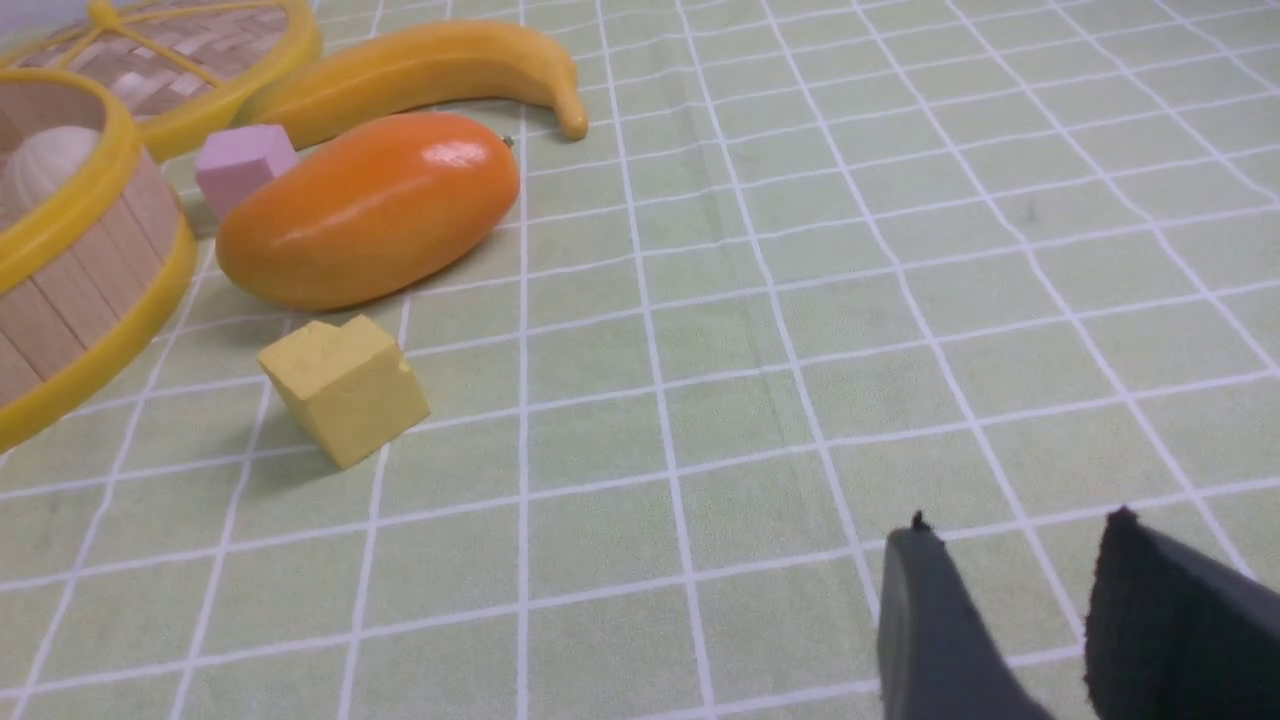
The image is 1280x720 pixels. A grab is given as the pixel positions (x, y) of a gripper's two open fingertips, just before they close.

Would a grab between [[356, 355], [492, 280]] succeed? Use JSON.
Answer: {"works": false, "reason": "misses"}

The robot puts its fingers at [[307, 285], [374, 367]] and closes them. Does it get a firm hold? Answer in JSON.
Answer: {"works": false, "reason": "finger_hits_object"}

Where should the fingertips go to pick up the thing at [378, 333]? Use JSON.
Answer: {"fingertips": [[275, 453], [426, 360]]}

